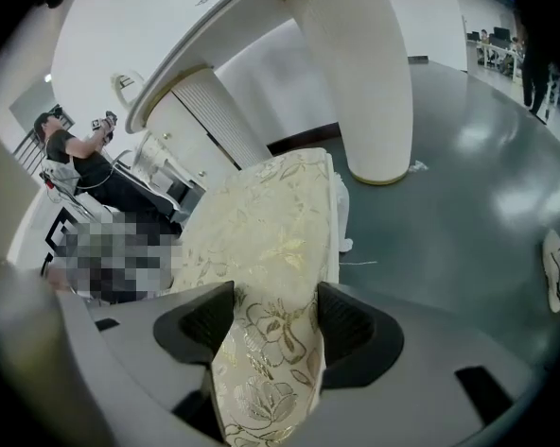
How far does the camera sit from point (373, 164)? About 473 mm
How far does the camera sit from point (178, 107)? About 355 mm
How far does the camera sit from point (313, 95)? About 648 mm
